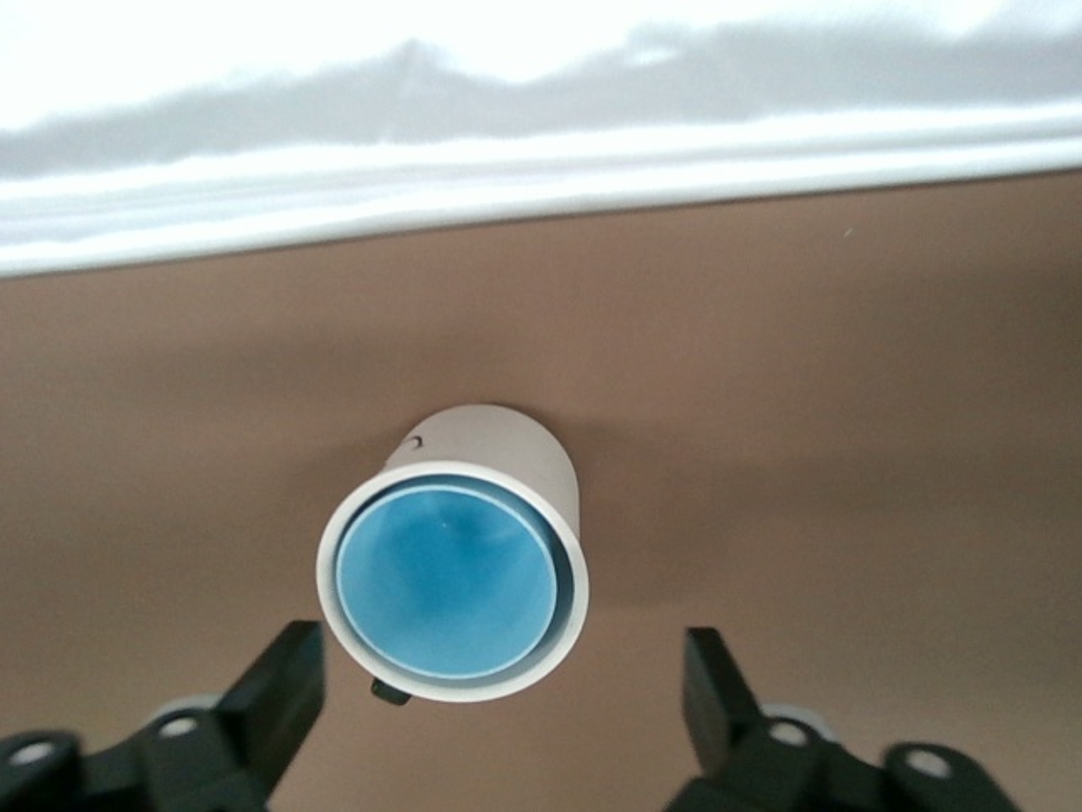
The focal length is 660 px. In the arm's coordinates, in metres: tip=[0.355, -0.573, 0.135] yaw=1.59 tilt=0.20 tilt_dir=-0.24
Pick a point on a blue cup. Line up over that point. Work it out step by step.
Blue cup: at (445, 570)
Spot straight below the gripper: (522, 561)
Error right in the image ~ -0.026 m
Error up in the image ~ -0.005 m
Image right, in the arm's axes = (cos(yaw), sin(yaw)) = (cos(1.59), sin(1.59)) = (-0.019, 1.000)
Image up, in the arm's axes = (-sin(yaw), cos(yaw)) = (-1.000, -0.019)
Move = error right * image right + error up * image up = -0.026 * (-0.019, 1.000) + (-0.005) * (-1.000, -0.019) = (0.005, -0.026) m
New position = tip + move = (0.355, -0.573) + (0.005, -0.026) = (0.360, -0.599) m
Length of the move = sqrt(0.005**2 + (-0.026)**2) = 0.026 m
Lined up before the move (within 0.02 m)? 0.026 >= 0.02, so no
